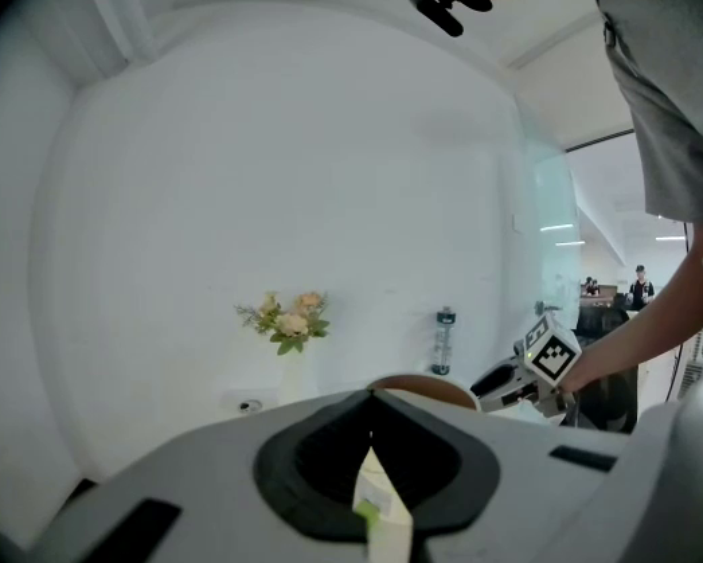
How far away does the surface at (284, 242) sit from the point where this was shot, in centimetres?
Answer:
58.6 cm
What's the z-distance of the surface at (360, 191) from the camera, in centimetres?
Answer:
64.1 cm
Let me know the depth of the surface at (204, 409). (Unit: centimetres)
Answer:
51.6 cm
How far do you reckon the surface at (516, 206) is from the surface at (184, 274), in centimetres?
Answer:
145.3 cm
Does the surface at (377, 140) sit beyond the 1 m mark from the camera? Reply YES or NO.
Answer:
NO
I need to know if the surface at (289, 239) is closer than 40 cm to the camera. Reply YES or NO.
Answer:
NO
